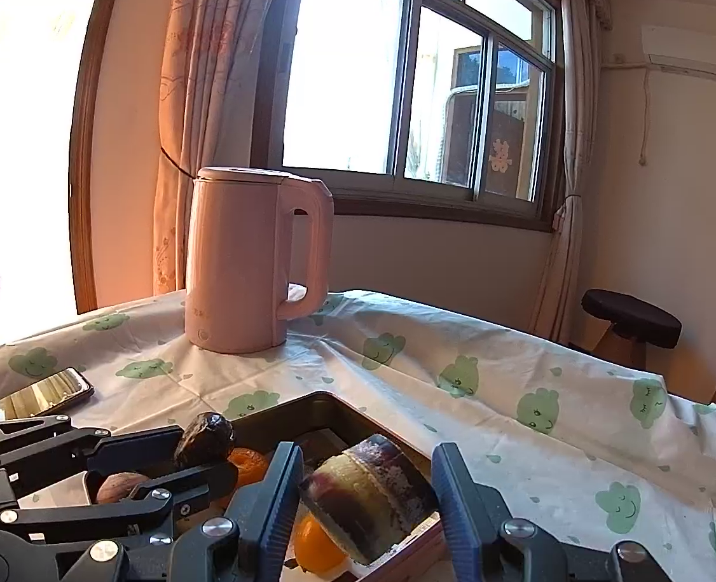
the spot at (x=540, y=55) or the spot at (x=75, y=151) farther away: spot at (x=540, y=55)
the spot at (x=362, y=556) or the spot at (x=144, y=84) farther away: spot at (x=144, y=84)
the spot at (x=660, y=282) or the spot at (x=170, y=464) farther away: spot at (x=660, y=282)
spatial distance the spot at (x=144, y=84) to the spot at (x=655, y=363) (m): 2.77
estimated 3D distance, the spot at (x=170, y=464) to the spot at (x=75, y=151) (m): 1.05
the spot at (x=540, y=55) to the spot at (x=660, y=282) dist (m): 1.51
